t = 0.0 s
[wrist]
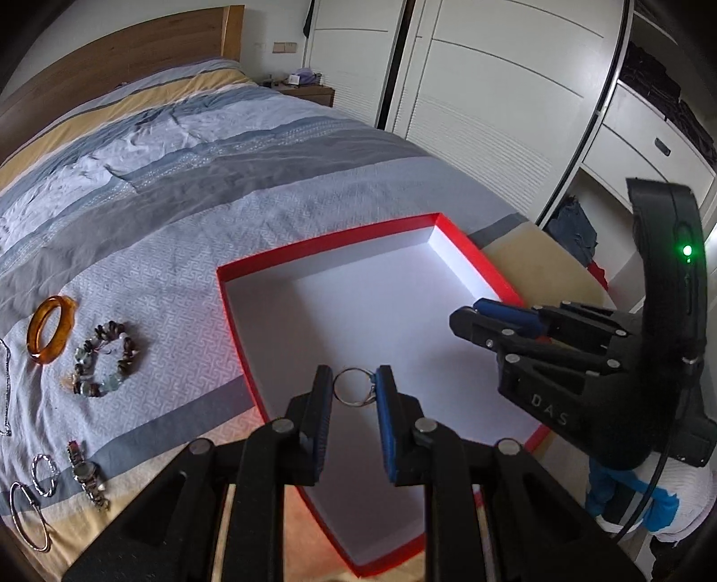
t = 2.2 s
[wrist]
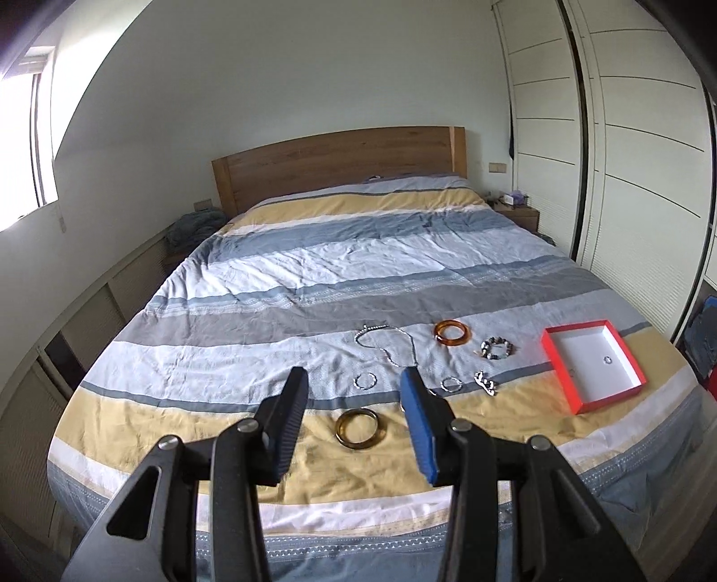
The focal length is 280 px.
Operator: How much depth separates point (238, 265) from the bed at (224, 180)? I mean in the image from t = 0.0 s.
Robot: 12.0 centimeters
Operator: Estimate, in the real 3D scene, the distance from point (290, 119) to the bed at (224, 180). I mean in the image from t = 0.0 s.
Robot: 32.0 centimeters
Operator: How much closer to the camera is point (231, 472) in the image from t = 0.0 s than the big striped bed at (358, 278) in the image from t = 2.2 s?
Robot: 78.1 centimeters
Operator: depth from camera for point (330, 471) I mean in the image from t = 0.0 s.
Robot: 14.2 centimeters
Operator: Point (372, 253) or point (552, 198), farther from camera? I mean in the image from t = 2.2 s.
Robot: point (552, 198)
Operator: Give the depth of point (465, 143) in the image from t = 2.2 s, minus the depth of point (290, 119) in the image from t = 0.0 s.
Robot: 117.4 centimeters
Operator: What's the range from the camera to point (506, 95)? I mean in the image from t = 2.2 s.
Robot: 149.7 centimeters
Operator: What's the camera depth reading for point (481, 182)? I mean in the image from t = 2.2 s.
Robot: 191.2 centimeters
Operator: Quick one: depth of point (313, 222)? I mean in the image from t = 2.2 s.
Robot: 138.8 centimeters
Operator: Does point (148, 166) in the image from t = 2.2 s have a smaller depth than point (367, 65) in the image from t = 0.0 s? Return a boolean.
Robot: false
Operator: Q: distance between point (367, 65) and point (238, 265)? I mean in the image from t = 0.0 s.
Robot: 150.2 centimeters
